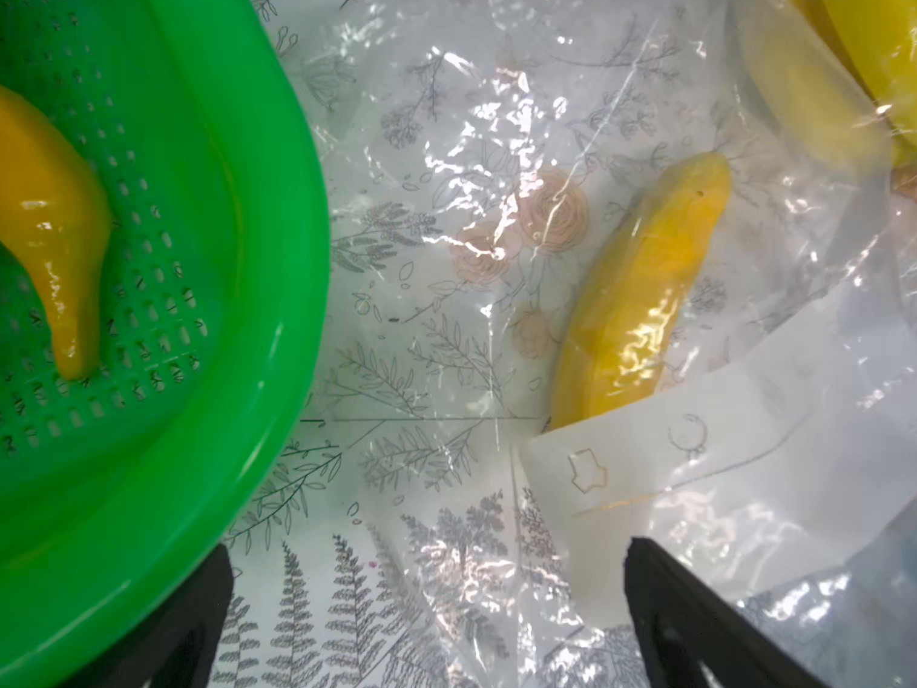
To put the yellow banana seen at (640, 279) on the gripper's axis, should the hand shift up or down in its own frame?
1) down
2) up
2)

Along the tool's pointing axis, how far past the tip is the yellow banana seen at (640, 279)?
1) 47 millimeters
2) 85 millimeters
2)

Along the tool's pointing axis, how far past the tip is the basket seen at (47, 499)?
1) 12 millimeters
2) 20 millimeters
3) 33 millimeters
3)

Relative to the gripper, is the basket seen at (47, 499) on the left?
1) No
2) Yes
2)

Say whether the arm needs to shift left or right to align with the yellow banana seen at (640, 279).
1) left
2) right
2)

